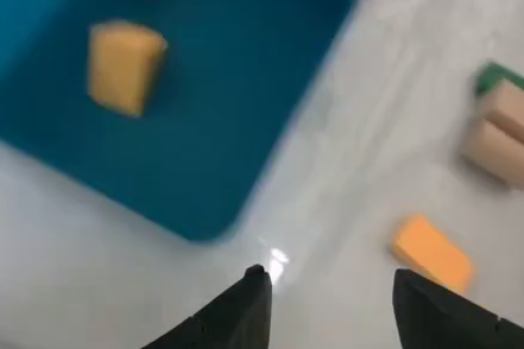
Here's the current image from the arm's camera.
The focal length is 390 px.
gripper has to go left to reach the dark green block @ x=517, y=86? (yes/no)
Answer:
no
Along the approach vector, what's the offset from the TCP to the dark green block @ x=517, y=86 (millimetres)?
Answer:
242 mm
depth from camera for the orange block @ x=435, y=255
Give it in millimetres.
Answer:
274 mm
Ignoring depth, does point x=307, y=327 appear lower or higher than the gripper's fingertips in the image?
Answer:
lower
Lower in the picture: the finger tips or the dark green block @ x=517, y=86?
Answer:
the finger tips
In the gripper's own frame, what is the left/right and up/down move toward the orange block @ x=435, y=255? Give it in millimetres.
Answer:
86 mm right and 64 mm down
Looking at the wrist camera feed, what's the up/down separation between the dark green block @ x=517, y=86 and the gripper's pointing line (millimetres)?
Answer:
50 mm up
